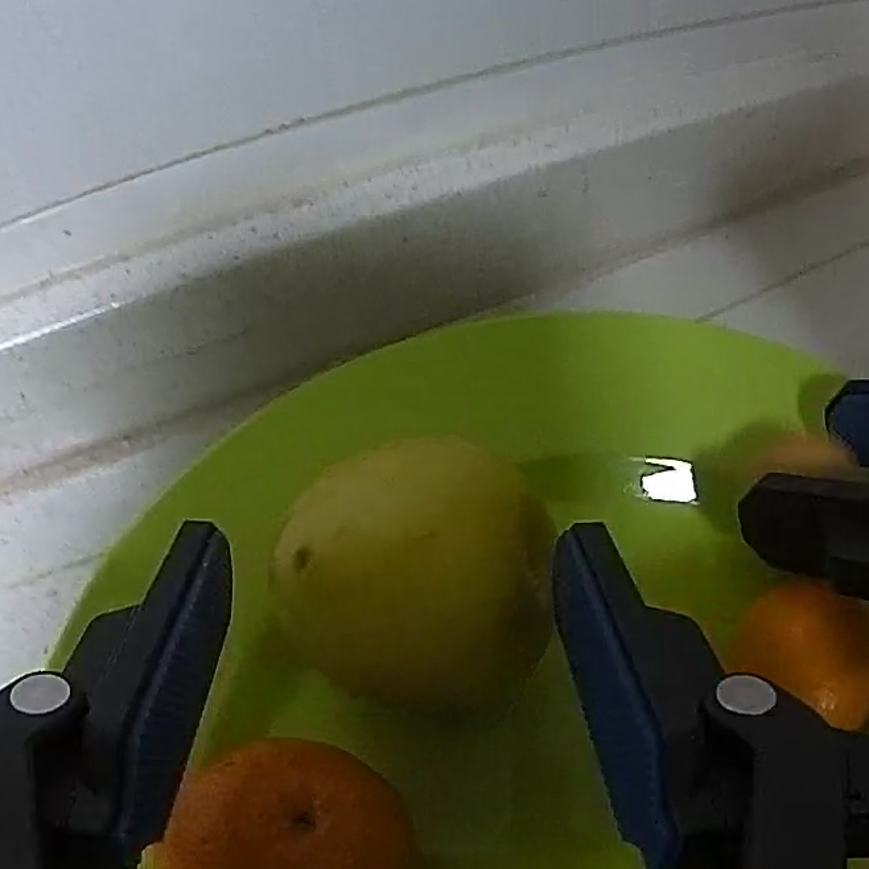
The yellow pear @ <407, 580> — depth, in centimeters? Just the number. 11.1
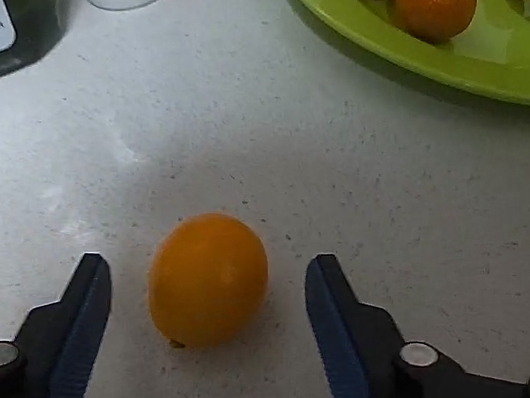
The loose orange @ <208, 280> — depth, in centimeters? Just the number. 11.6
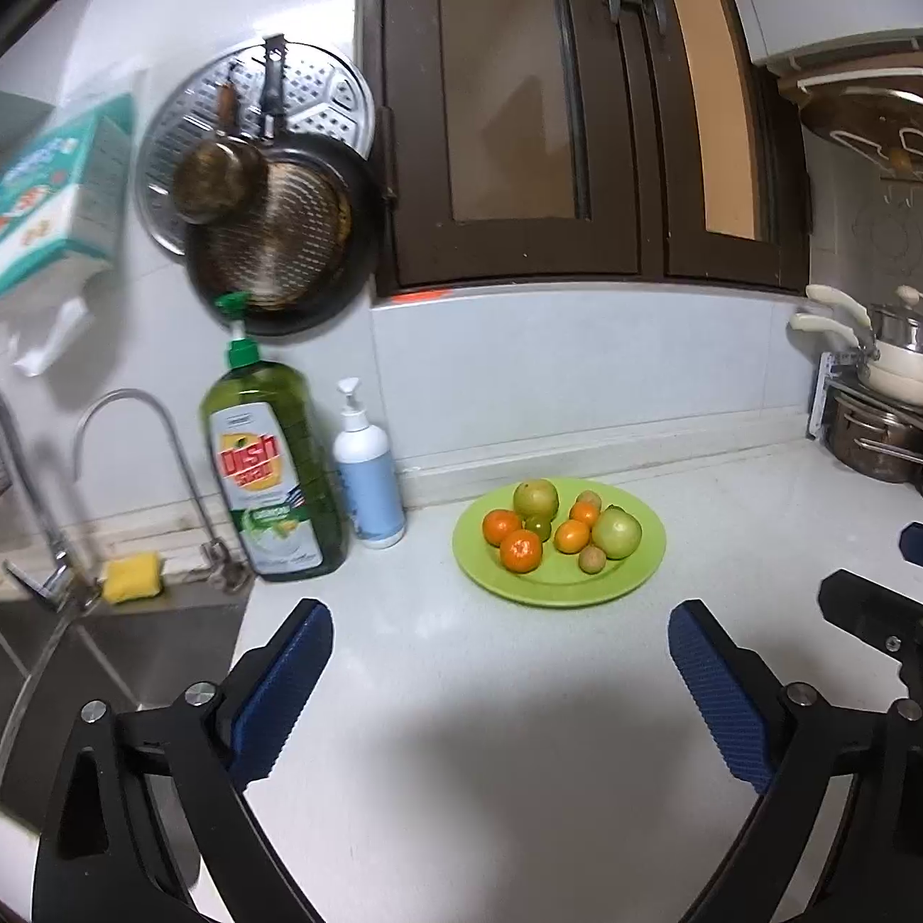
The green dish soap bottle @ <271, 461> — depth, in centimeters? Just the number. 36.0
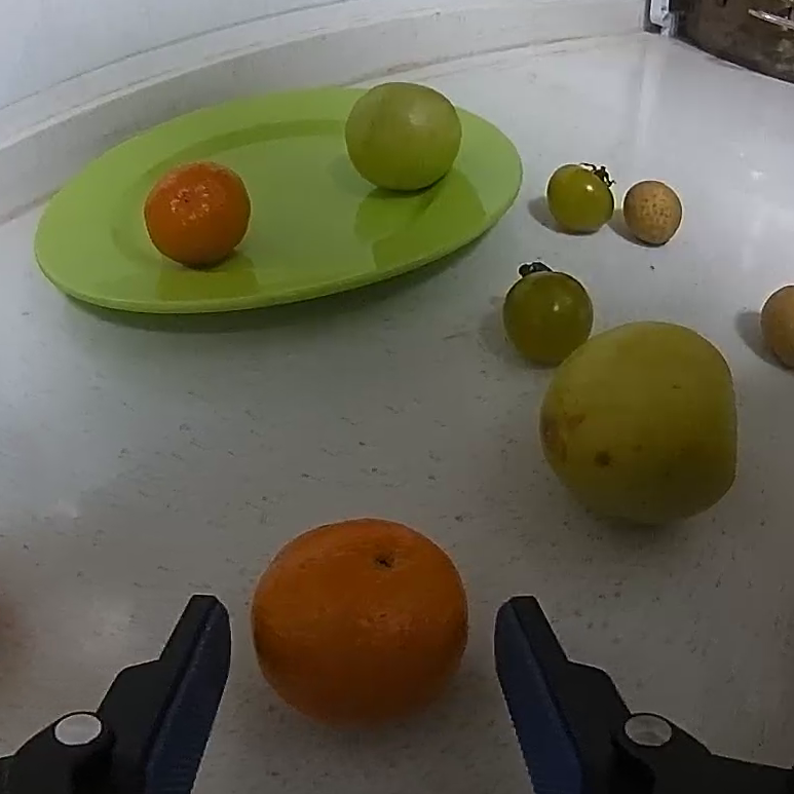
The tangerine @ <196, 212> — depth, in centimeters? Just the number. 21.4
